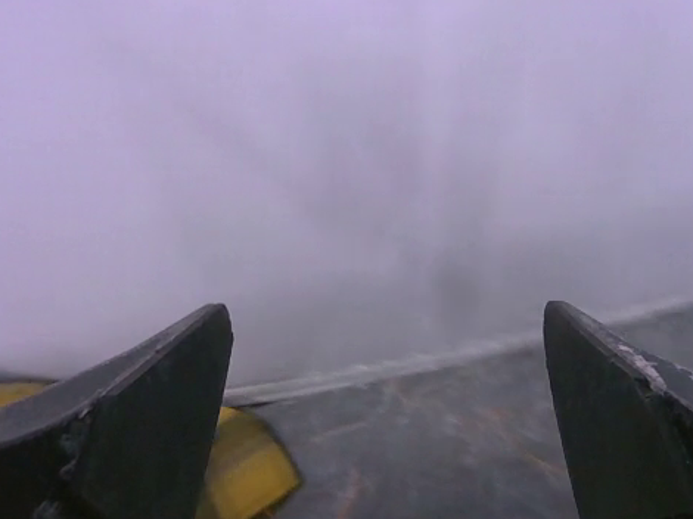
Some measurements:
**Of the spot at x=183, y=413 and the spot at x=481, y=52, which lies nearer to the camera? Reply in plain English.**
It's the spot at x=183, y=413.

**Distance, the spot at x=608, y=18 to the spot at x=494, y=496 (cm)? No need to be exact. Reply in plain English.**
I'd say 28 cm.

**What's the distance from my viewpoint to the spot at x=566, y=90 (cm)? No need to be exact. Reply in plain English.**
It's about 22 cm away.

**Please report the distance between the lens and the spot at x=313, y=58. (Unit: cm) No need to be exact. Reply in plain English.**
Around 20 cm.

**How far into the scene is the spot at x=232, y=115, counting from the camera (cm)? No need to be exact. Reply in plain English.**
The camera is 23 cm from the spot at x=232, y=115.

